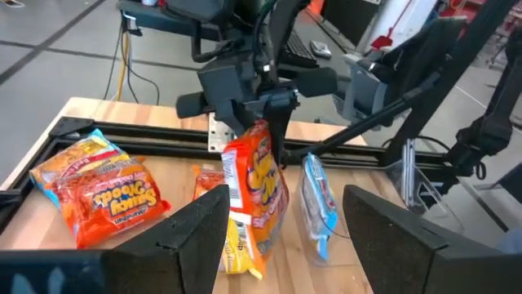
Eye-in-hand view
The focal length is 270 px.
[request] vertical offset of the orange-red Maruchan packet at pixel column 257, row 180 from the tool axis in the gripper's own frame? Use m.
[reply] 0.047m down
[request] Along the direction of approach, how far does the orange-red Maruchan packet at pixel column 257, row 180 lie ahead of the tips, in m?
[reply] 0.109m
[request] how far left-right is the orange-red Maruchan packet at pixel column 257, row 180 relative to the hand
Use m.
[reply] 0.016m to the left
